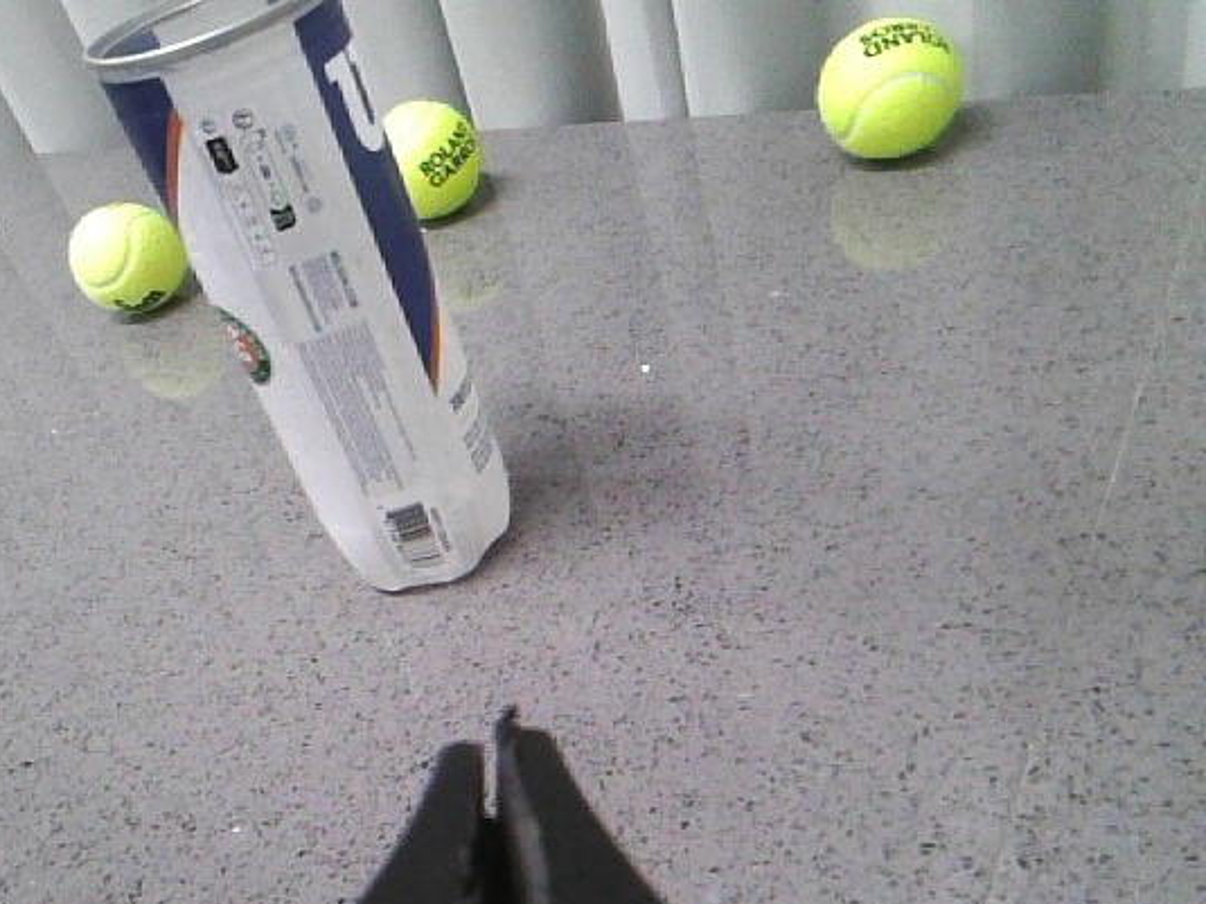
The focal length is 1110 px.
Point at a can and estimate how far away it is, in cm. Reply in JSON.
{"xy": [251, 122], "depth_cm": 29.1}
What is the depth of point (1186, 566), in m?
0.335
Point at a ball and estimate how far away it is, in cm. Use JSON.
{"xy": [893, 80], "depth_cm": 53.1}
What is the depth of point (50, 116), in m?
1.015
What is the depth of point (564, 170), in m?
0.685
